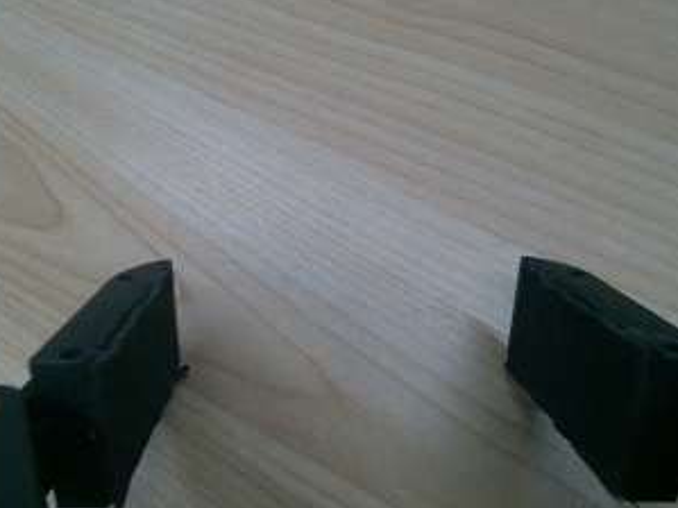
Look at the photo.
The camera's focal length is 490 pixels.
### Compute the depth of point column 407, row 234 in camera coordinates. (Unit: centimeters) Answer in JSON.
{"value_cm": 12.6}

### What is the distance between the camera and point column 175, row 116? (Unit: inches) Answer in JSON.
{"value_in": 5.5}

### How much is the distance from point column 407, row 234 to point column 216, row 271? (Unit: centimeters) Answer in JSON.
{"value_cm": 4.8}

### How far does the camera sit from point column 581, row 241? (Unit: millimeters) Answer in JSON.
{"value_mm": 128}

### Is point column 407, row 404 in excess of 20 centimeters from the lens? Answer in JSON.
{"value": false}

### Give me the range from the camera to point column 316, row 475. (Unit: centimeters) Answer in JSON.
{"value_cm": 9.8}

